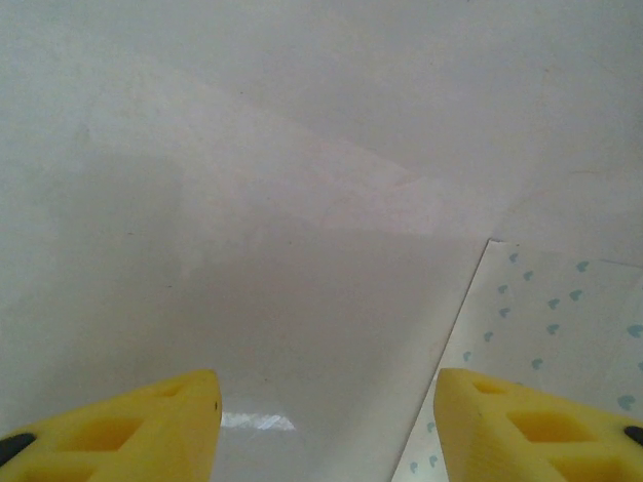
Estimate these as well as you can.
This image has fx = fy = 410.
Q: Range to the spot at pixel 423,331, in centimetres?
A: Roughly 14 centimetres from the viewpoint.
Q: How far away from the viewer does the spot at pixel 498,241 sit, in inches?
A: The spot at pixel 498,241 sits about 6 inches away.
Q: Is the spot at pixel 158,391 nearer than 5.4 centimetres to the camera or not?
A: no
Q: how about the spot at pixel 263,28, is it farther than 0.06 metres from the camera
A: yes
